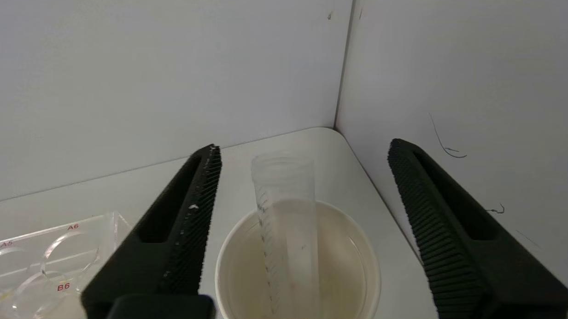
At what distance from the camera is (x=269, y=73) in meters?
0.264

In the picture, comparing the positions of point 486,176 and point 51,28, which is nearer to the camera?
point 486,176

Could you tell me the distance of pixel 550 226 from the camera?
129 mm

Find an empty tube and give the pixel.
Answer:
[287,214]

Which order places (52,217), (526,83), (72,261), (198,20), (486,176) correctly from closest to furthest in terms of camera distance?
(526,83) < (486,176) < (72,261) < (198,20) < (52,217)

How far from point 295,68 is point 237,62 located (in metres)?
0.053

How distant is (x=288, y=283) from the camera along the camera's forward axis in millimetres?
153

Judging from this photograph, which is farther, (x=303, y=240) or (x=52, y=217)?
(x=52, y=217)

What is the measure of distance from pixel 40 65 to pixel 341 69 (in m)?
0.235

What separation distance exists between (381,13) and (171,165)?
0.230m

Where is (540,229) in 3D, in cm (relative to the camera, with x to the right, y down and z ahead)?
(11.4, 3.1, 13.3)

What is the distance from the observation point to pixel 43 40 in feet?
0.628

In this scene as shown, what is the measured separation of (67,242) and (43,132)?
112mm

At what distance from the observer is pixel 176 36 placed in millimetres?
215

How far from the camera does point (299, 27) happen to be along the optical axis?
240 millimetres

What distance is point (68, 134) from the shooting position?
0.808 feet

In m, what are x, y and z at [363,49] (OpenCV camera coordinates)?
(0.063, -0.087, 0.238)

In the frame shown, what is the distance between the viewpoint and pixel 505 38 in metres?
0.128
